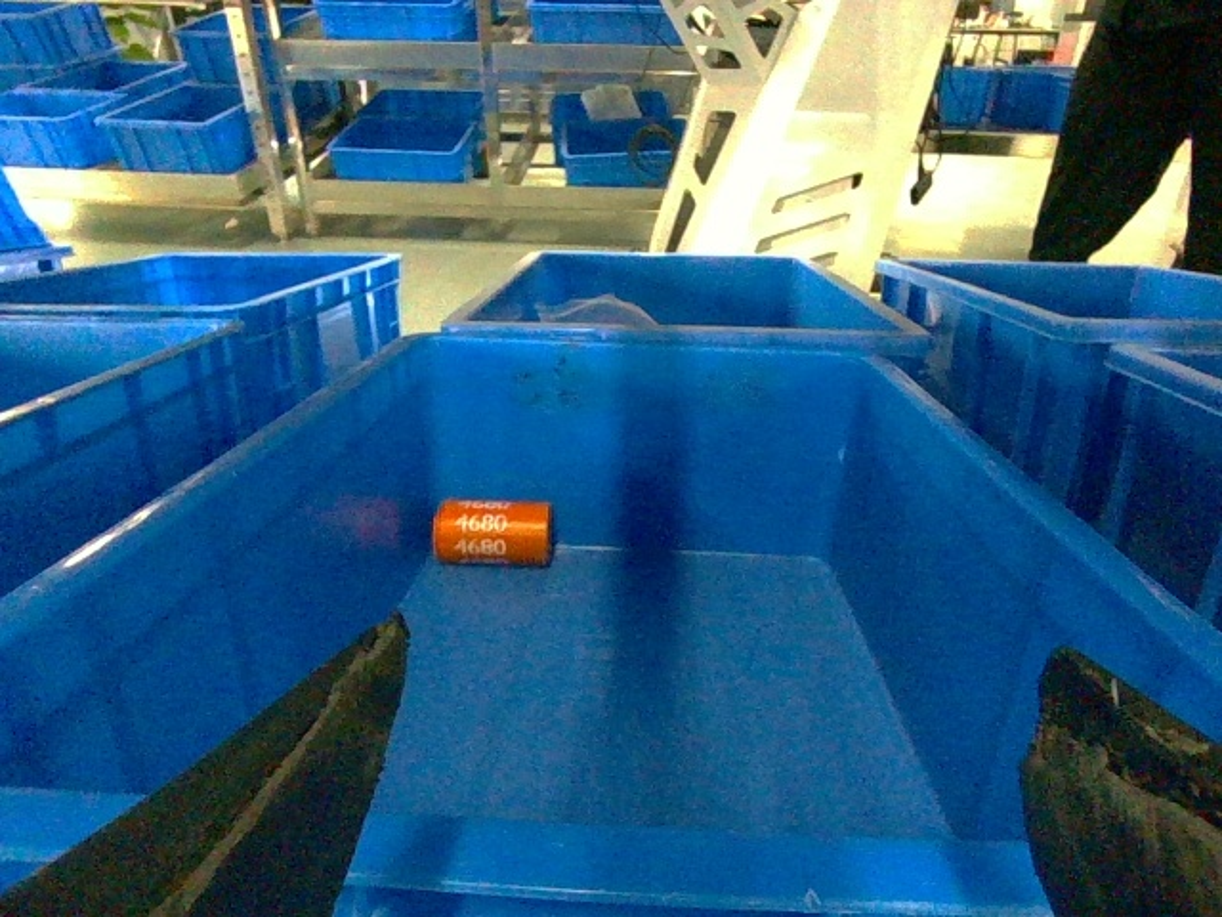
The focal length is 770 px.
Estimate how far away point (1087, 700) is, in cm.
8.7
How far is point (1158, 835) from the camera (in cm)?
7.3
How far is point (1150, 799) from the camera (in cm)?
7.5
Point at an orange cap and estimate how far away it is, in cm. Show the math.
Location: (493, 533)
Edge pixels: (432, 531), (552, 534)
Size in the image = √((552 - 432)² + (534 - 531)²) = 120 px
True size ≈ 8.2 cm
Distance = focal length × true size / size in the image = 770 × 8.2 / 120 = 52.6 cm
